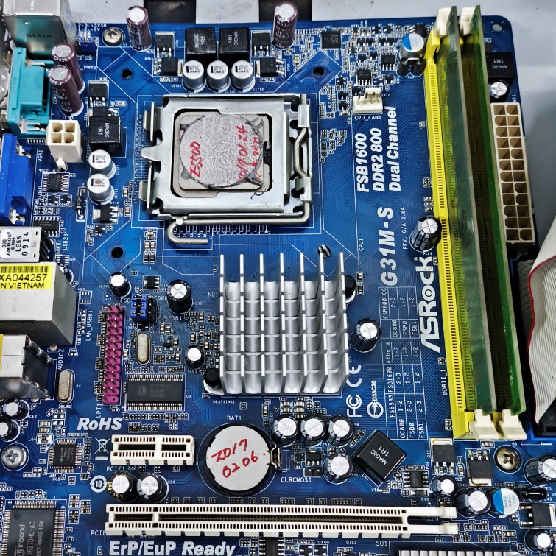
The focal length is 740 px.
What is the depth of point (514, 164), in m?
0.249
